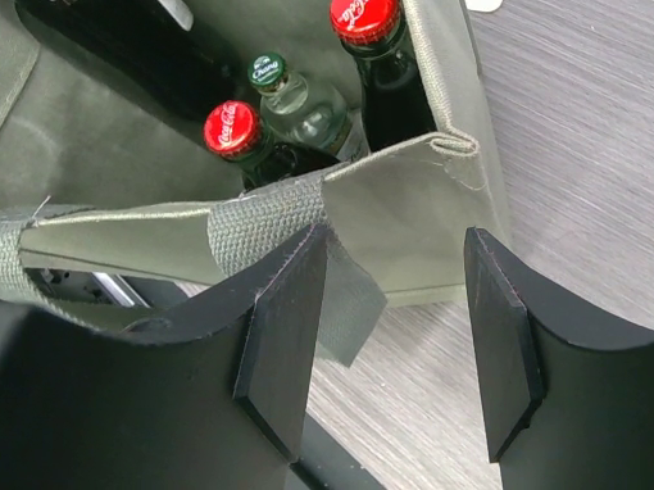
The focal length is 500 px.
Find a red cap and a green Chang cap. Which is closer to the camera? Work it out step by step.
Red cap: at (366, 12), depth ≈ 18.6 cm
Green Chang cap: at (268, 67), depth ≈ 33.2 cm
Compare the depths: 18.6 < 33.2
Closer: red cap
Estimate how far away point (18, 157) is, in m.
0.24
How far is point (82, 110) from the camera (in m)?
0.27
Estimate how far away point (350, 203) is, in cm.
16.3
